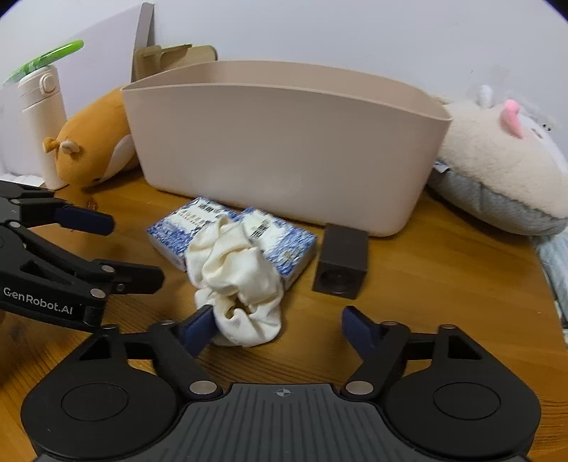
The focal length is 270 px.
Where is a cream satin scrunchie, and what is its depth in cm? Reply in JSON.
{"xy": [227, 270], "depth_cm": 12.9}
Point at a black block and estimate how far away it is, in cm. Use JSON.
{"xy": [342, 265], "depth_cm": 15.9}
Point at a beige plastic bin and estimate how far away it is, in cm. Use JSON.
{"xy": [312, 143], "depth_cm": 16.4}
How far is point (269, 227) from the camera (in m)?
0.193
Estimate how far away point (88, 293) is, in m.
0.084
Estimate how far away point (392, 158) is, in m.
0.158
